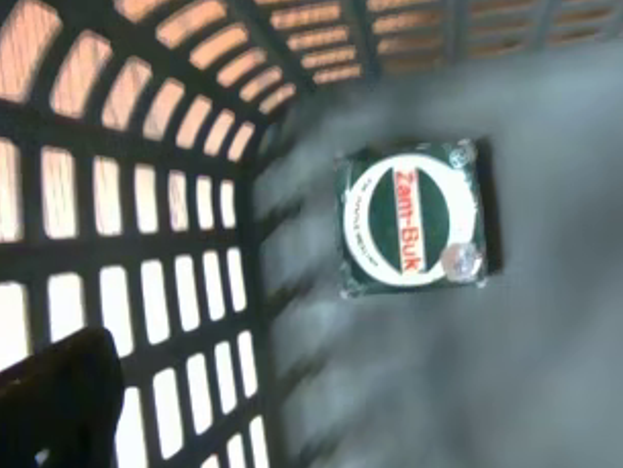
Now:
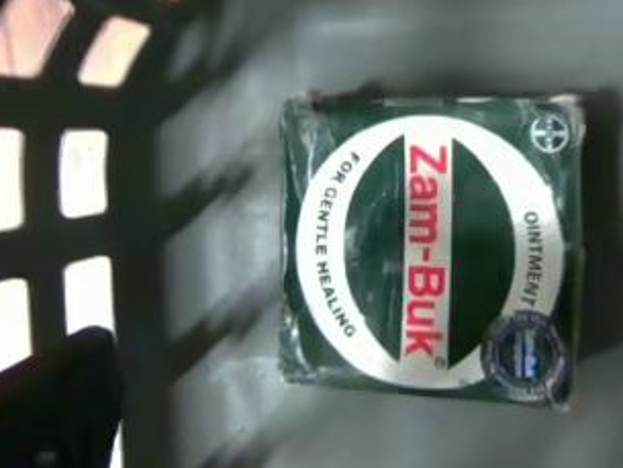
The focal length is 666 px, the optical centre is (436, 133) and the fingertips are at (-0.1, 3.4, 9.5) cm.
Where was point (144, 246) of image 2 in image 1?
[251, 246]
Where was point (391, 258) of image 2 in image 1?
[391, 226]
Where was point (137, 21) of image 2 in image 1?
[248, 124]
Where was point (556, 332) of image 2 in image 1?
[474, 247]
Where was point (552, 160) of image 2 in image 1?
[462, 170]
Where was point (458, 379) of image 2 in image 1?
[431, 277]
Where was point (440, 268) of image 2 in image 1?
[415, 227]
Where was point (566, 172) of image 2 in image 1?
[469, 174]
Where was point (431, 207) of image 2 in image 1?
[408, 199]
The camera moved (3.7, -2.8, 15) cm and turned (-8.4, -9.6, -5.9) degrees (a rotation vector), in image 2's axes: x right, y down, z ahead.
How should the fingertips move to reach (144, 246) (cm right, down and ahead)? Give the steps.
Match in image 1: (251, 246)
Lens distortion: small
With the camera's turn undone = (251, 246) rotated by (8.4, 9.6, 5.9) degrees = (363, 132)
Disparity in x = 363 - 144 = 219 px
Pixels from centre = 363 - 436 = -73 px
Depth = (focal length * move right - pixels from centre * move ahead) / disparity = (666 * 3.7 - (-73) * 15) / 219 = (2464.2 - (-1095)) / 219 = 3559.2 / 219 = 16.3 cm
Right of the camera = (x - centre x) * depth / focal length = (144 - 436) * 16.3 / 666 = -7.1 cm
Down from the camera = (y - centre y) * depth / focal length = (246 - 133) * 16.3 / 666 = 2.8 cm
Offset = (right, down, depth) - fingertips = (-7.1, 2.8, 16.3) - (-0.1, 3.4, 9.5) = (-7.0, -0.6, 6.8) cm
Is that point where the fingertips would close? no
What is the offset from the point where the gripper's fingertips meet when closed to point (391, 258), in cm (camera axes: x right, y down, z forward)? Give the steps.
Match in image 1: (391, 226)
Lens distortion: small
With the camera's turn undone = (391, 226) rotated by (8.4, 9.6, 5.9) degrees = (499, 128)
Disparity in y = 128 - 258 = -130 px
Pixels from centre = 128 - 133 = -5 px
Depth = (focal length * move down - pixels from centre * move ahead) / disparity = (666 * (-2.8) - (-5) * 15) / (-130) = (-1864.8 - (-75)) / (-130) = -1789.8 / (-130) = 13.8 cm
Right of the camera = (x - centre x) * depth / focal length = (391 - 436) * 13.8 / 666 = -0.9 cm
Down from the camera = (y - centre y) * depth / focal length = (258 - 133) * 13.8 / 666 = 2.6 cm
Offset = (right, down, depth) - fingertips = (-0.9, 2.6, 13.8) - (-0.1, 3.4, 9.5) = (-0.8, -0.8, 4.3) cm
Is that point where the fingertips would close? no
